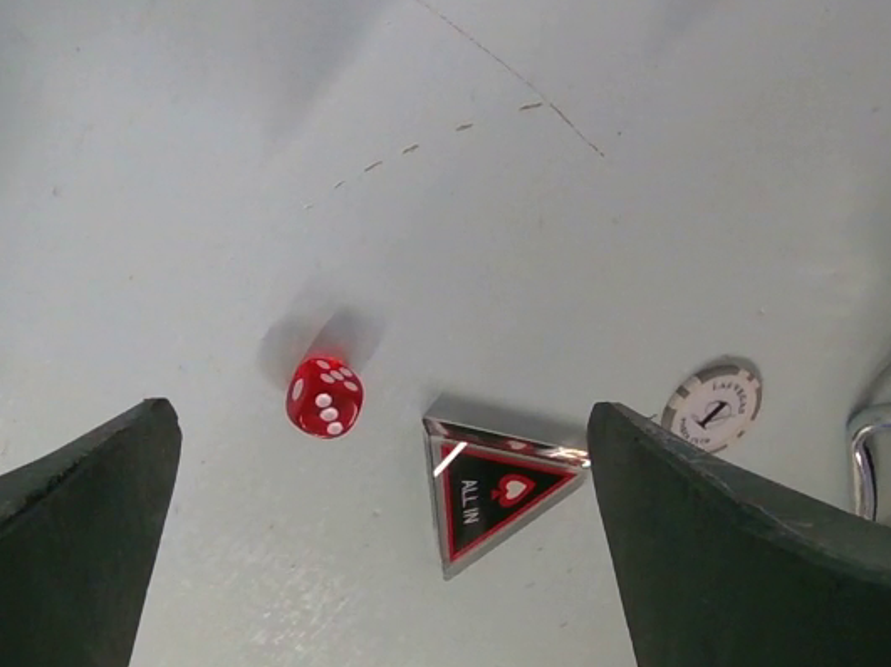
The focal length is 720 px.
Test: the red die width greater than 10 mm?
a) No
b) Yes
b)
